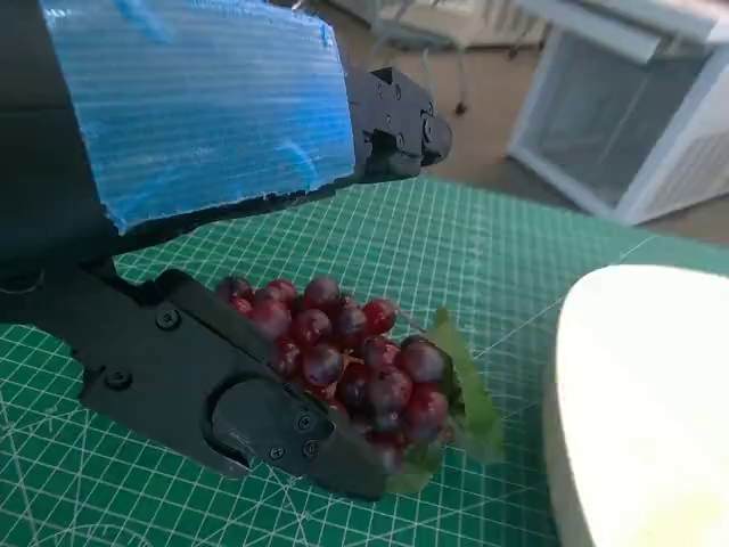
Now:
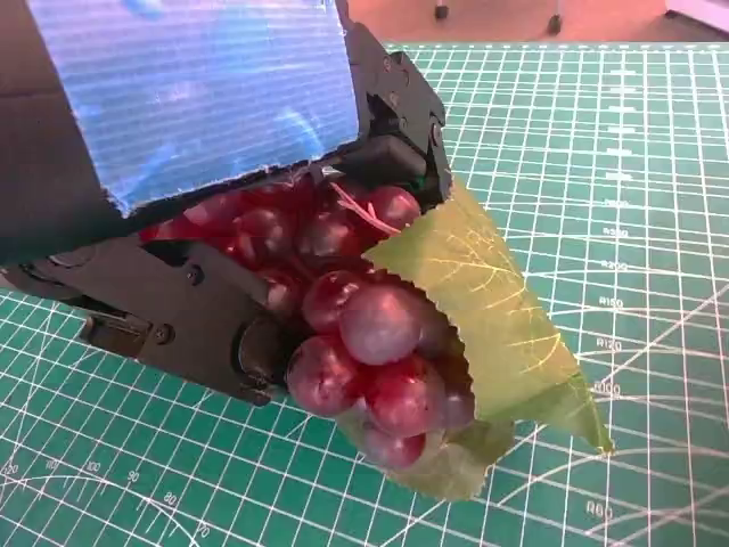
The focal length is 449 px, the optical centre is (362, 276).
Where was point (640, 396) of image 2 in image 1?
hidden
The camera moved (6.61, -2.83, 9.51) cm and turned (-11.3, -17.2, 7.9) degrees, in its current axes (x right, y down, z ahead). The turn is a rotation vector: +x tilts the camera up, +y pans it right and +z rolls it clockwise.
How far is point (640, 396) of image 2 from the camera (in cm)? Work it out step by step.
Match in image 1: hidden, so can't triangulate
Depth ≈ 16.0 cm
